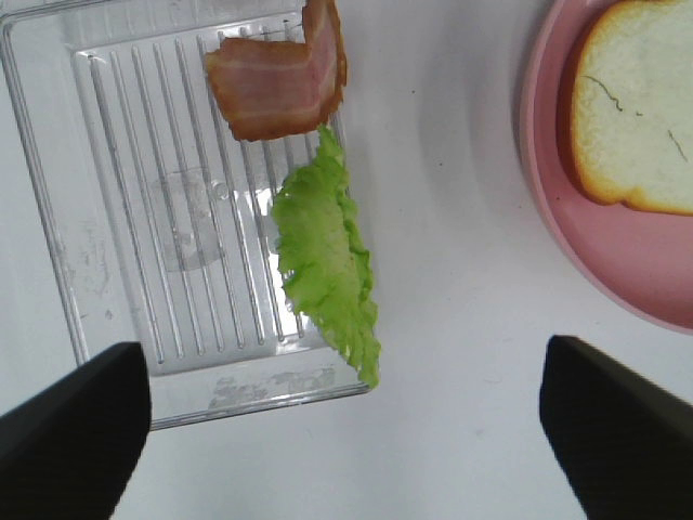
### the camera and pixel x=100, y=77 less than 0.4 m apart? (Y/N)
Y.

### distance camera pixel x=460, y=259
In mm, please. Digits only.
287

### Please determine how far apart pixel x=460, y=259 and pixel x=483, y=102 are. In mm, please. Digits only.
83

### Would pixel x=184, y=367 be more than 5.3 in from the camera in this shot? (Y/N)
Y.

